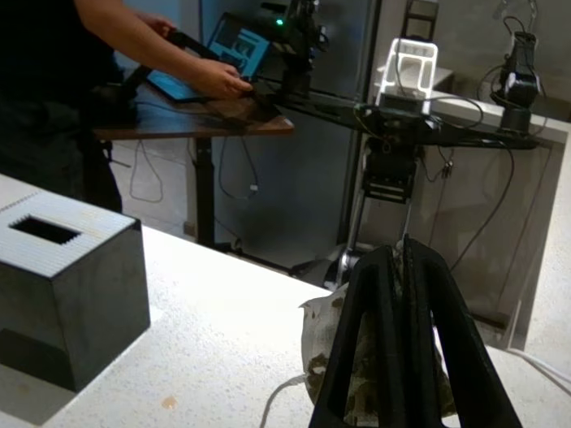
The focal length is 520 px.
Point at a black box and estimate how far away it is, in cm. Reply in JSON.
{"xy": [45, 261], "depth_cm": 49.3}
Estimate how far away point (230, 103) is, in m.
1.490
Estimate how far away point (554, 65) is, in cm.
201.9
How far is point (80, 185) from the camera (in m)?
1.342
